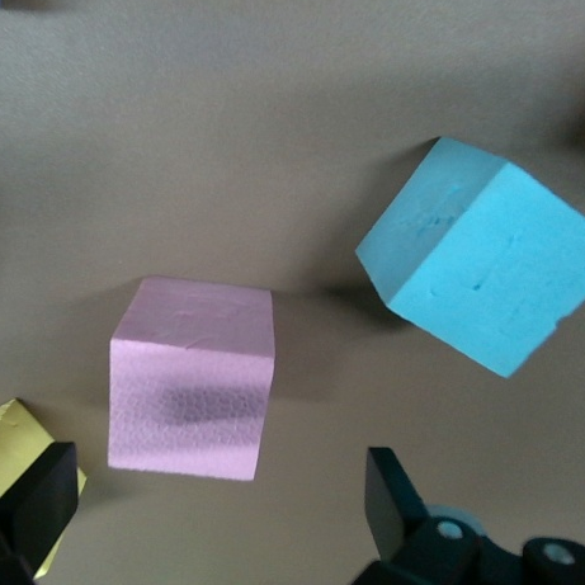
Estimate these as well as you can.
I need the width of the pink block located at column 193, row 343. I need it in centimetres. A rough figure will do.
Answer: Maybe 6 centimeters.
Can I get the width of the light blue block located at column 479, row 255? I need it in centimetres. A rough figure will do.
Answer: It measures about 8 centimeters.
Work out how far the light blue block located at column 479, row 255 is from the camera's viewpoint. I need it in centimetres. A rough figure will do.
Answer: About 17 centimeters.
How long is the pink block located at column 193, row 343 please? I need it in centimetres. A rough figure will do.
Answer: My estimate is 8 centimeters.
